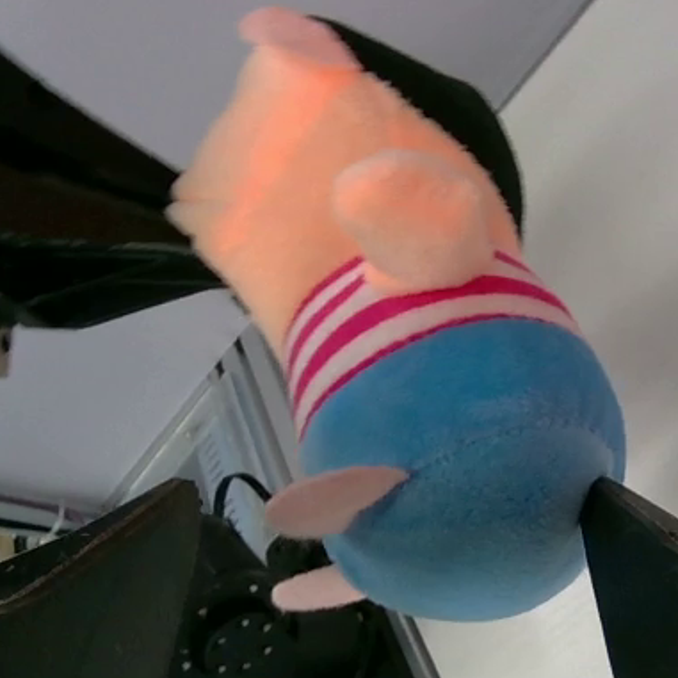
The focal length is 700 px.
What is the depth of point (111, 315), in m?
0.221
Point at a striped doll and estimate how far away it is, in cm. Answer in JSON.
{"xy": [349, 194], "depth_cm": 13.1}
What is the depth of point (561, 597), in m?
0.342
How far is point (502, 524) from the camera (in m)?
0.135
